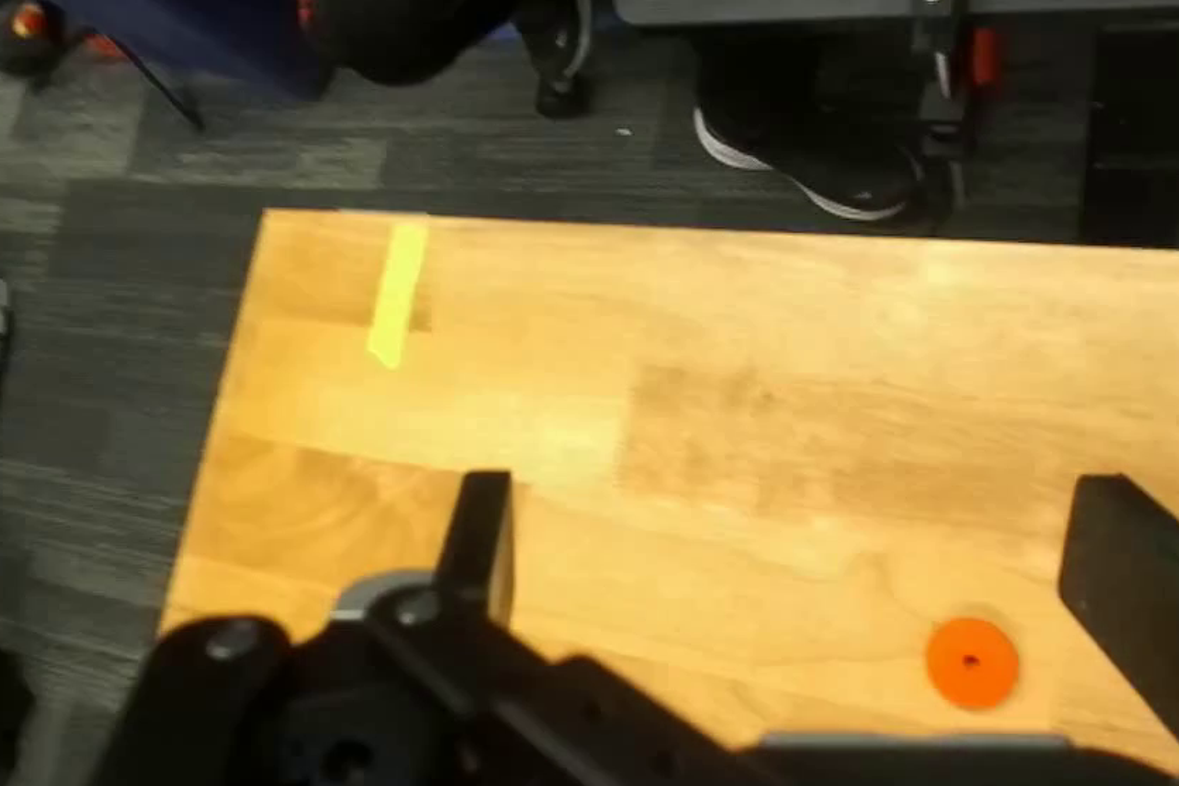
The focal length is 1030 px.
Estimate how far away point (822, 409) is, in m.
0.505
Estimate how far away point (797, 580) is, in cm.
49.2
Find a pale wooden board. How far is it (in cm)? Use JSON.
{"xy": [798, 416], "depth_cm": 50.9}
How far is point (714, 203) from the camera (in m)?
1.386
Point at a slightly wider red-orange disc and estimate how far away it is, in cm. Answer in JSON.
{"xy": [975, 663], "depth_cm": 45.4}
